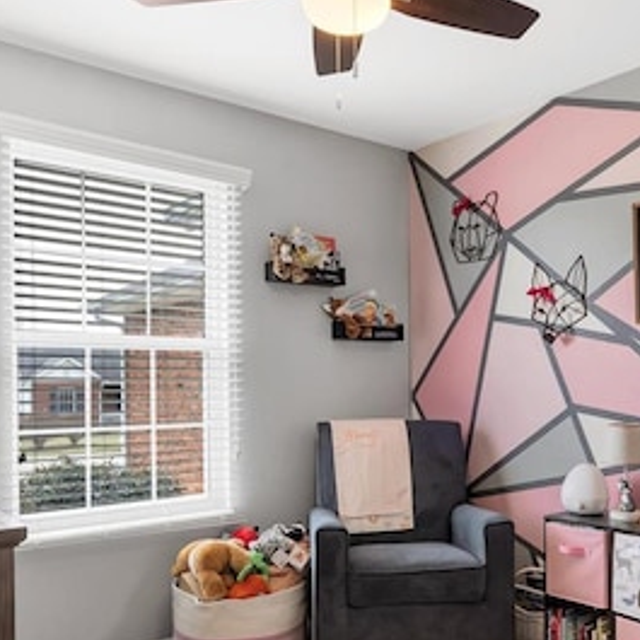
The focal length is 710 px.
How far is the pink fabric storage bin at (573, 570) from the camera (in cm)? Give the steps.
Endpoints: (577, 524), (577, 603)
Real size ≈ 32.7 cm
Size in pixels = 603 - 524 = 79 px
Depth = focal length × real size / size in pixels = 710 × 32.7 / 79 = 293.9 cm
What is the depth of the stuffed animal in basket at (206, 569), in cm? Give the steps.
Endpoints: (171, 567), (250, 566)
Real size ≈ 32.7 cm
Size in pixels = √((250 - 171)² + (567 - 566)²) = 79 px
Depth = focal length × real size / size in pixels = 710 × 32.7 / 79 = 293.9 cm
